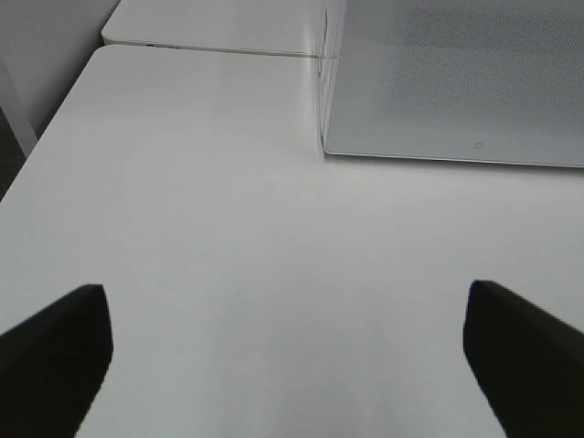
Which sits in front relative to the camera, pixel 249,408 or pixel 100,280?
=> Pixel 249,408.
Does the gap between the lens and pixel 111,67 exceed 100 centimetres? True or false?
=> False.
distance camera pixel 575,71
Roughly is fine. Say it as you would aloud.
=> Forty-one centimetres.
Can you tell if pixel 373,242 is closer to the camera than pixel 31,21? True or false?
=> True.
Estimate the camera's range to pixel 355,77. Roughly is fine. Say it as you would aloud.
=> Forty-two centimetres.
